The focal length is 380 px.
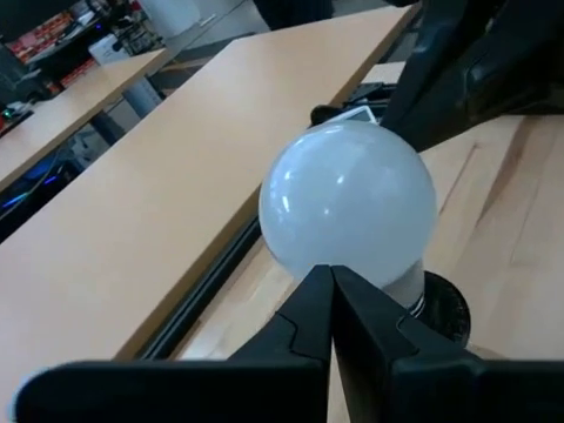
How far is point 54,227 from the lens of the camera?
0.979 metres

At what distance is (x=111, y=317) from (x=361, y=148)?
59.8cm

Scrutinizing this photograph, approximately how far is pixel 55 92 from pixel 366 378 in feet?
10.198

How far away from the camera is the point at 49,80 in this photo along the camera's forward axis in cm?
272.3

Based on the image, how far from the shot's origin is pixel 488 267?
0.390 meters

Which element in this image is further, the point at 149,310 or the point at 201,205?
the point at 201,205

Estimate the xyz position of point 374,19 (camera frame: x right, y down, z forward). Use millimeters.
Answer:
(250, -519, 1018)

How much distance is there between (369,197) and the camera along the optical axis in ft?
0.388

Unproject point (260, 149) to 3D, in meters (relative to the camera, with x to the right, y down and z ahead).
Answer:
(-0.043, -0.126, 0.781)

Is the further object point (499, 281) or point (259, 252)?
point (259, 252)

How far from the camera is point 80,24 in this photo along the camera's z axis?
8.194ft

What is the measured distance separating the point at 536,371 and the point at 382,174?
3.61 inches

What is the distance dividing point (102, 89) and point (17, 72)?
5.429 feet

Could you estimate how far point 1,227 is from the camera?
75.35 inches

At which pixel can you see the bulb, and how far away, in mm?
(347, 205), 119 mm

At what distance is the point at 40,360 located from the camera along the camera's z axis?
0.614 meters

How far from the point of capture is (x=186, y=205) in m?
0.755

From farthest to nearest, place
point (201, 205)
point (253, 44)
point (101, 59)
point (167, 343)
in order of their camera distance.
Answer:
point (101, 59), point (253, 44), point (201, 205), point (167, 343)
